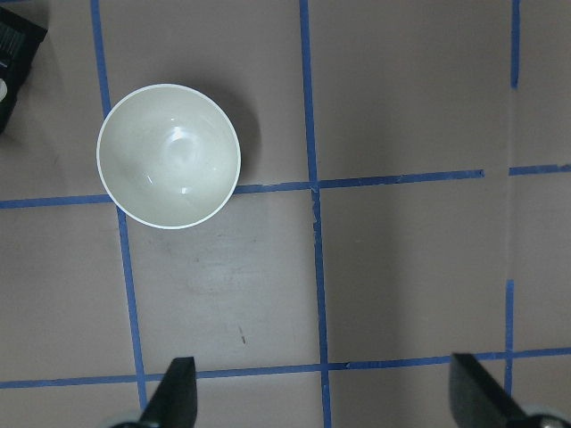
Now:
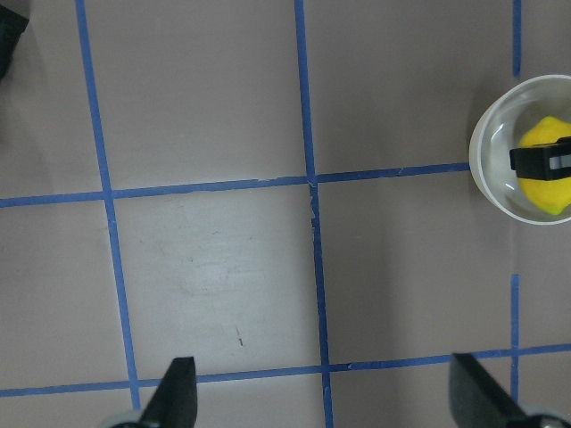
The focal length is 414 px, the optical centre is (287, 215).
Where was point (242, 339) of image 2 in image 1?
[244, 337]
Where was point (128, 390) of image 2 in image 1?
[135, 383]
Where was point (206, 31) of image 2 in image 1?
[215, 42]
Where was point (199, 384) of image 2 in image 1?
[201, 382]
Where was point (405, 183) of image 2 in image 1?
[404, 190]
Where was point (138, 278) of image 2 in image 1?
[147, 277]
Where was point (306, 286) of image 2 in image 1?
[307, 288]
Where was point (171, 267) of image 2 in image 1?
[178, 267]
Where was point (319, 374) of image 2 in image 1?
[319, 373]
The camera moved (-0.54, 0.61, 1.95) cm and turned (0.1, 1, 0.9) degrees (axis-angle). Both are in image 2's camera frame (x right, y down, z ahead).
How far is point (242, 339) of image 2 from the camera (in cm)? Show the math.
In image 1: (244, 337)
Lens distortion: small
With the camera's turn undone = (244, 337) rotated by (-0.1, -1, -0.9) degrees = (239, 339)
Parallax in x = 239 - 242 = -3 px, too small to triangulate
Depth by eye ~ 51.0 cm
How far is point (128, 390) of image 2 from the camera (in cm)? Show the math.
In image 1: (135, 383)
Lens distortion: small
With the camera's turn undone = (135, 383) rotated by (-0.1, -1, -0.9) degrees = (129, 387)
Parallax in y = 387 - 390 = -3 px, too small to triangulate
Depth by eye ~ 51.6 cm
